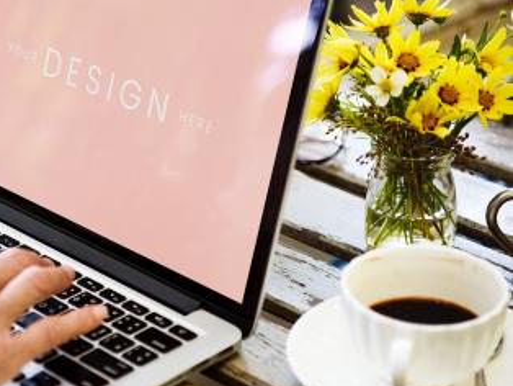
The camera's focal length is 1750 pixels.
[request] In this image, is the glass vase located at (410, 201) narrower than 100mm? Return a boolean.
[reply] True
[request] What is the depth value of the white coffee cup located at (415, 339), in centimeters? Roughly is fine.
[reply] 85cm.
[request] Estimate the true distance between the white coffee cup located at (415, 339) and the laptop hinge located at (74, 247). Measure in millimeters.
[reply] 242mm.
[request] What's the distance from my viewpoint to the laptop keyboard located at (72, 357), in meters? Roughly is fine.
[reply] 0.93m.
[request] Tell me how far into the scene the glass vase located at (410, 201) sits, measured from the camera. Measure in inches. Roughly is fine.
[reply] 39in.
